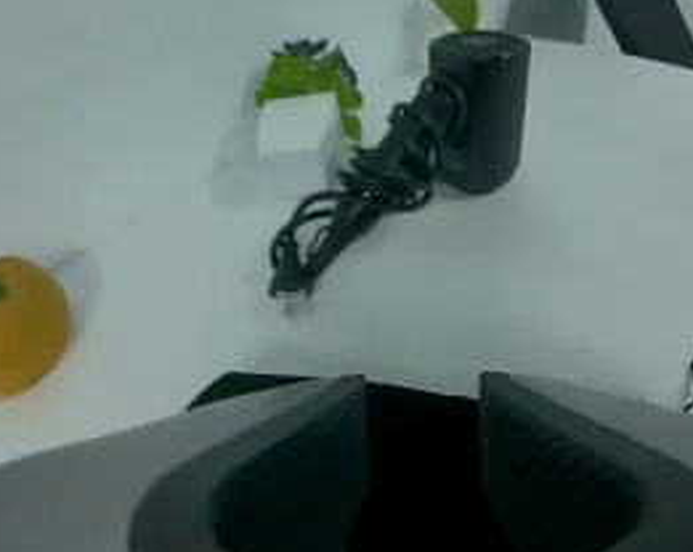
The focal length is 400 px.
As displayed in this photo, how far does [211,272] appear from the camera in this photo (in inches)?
12.16

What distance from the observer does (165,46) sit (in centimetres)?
30.1

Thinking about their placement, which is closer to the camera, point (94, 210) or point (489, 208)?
point (489, 208)

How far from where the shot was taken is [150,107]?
0.323m

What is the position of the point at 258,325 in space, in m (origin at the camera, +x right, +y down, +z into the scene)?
(-0.057, 0.033, 0.270)

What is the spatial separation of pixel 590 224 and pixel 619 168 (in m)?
0.086

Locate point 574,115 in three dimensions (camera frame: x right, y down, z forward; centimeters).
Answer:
(24.3, -16.6, 35.8)

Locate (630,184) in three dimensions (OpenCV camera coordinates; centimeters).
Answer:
(23.6, -6.8, 27.7)

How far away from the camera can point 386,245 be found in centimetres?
29.3

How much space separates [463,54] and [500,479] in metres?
0.239

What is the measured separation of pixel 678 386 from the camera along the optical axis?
17.6 centimetres

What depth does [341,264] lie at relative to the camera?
29.0cm

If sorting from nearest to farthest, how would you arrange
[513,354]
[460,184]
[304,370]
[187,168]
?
1. [513,354]
2. [304,370]
3. [460,184]
4. [187,168]

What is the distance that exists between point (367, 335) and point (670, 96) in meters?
0.453

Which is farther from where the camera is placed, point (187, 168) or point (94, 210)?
point (187, 168)

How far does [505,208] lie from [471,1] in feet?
0.995

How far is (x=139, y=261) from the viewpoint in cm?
33.0

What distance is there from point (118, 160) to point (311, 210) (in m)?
0.193

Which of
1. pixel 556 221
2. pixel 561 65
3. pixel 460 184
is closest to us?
pixel 556 221

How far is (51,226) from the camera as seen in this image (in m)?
0.319

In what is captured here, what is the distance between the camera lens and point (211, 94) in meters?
0.352

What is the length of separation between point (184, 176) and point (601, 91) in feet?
1.575

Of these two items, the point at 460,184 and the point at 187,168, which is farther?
the point at 187,168
